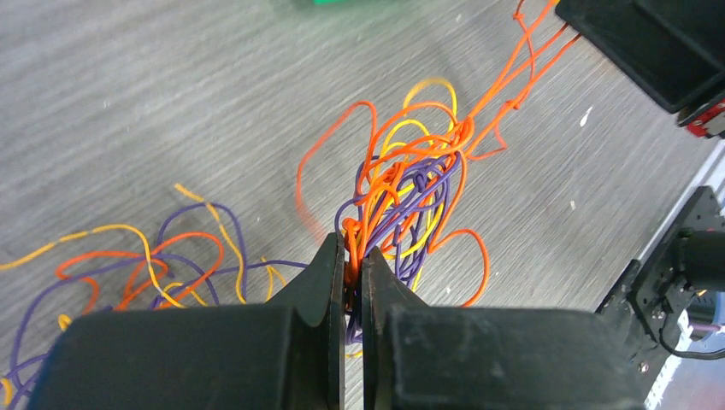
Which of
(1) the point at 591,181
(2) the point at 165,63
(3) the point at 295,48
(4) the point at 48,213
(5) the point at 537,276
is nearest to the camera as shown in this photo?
(4) the point at 48,213

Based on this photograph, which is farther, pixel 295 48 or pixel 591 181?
pixel 591 181

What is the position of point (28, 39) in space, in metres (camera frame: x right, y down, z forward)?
(-0.159, -0.079, 0.175)

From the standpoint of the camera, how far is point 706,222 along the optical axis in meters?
0.426

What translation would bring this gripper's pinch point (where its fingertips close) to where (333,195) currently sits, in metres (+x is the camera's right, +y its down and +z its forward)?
(-0.016, -0.025, 0.088)

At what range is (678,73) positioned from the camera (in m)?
0.169

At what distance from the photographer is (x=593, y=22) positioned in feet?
0.608

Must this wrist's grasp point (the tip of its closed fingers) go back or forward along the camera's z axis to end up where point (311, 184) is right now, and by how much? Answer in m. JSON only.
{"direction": "forward", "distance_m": 0.083}

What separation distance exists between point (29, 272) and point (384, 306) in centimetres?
18.3

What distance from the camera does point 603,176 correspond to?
361mm

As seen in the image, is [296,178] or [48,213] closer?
[48,213]

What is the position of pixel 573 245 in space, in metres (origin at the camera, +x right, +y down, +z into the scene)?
(0.193, 0.036, 0.336)

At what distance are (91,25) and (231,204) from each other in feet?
0.372

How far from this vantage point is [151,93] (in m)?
0.196

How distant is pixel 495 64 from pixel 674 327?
0.340 meters

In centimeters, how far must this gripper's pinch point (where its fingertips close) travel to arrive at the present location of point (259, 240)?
8.8

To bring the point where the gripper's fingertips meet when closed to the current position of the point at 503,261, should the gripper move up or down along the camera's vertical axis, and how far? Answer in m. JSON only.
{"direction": "down", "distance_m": 0.027}

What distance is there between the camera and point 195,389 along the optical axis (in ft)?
0.098

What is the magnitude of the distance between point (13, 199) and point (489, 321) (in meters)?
0.220

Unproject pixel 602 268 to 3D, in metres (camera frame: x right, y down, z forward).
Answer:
(0.231, 0.061, 0.353)

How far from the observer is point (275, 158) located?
0.223 m

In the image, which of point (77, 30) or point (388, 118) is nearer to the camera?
point (77, 30)

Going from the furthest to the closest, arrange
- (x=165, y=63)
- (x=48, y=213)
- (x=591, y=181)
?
1. (x=591, y=181)
2. (x=165, y=63)
3. (x=48, y=213)

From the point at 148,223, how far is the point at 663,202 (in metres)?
0.496

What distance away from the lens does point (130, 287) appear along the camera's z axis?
0.187m

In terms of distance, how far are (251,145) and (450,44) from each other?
176 mm

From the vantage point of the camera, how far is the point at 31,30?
175mm
